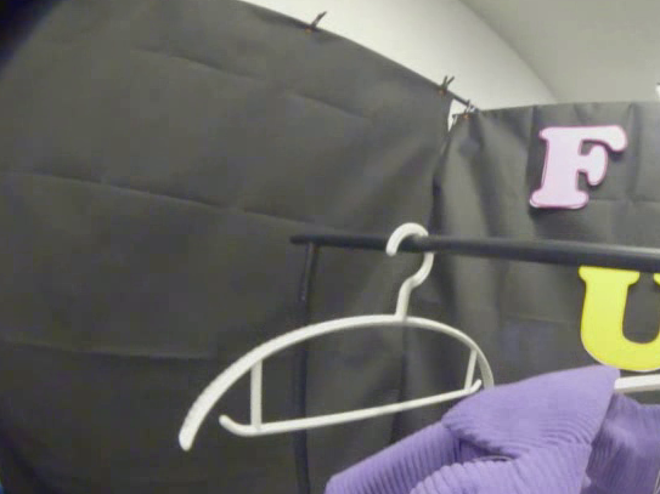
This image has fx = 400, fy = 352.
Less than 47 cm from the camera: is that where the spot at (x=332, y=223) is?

No

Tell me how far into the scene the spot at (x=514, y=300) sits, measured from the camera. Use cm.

98.1 cm

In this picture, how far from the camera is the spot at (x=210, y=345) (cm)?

91.1 cm

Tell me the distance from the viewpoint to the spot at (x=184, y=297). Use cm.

90.5 cm

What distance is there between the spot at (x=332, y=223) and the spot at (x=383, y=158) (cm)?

33.7 cm

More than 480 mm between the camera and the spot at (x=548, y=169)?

Yes

